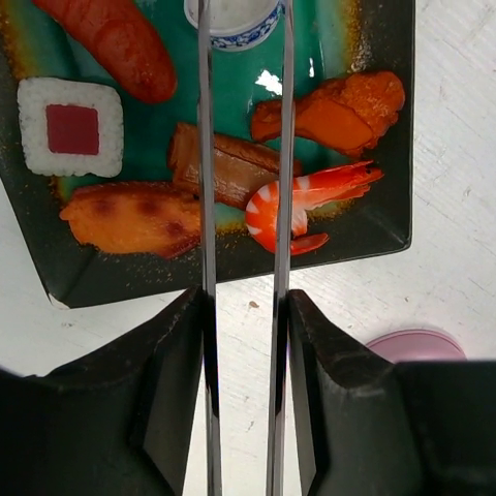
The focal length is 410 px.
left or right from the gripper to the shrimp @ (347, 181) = right
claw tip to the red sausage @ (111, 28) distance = 12.3 centimeters
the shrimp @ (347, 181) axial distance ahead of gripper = 7.7 centimeters
